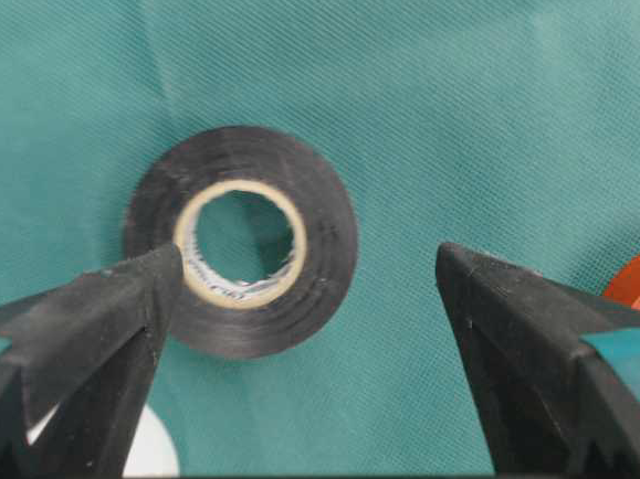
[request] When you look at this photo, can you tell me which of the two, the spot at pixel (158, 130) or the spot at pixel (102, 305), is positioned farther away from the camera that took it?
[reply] spot at pixel (158, 130)
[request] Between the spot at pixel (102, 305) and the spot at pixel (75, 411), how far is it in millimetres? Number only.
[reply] 25
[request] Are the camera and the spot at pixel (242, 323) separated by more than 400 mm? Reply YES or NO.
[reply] NO
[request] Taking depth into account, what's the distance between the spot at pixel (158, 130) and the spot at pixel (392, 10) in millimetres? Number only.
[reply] 77
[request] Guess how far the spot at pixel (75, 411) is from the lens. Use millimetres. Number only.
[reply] 131
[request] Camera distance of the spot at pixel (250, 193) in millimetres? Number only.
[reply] 210
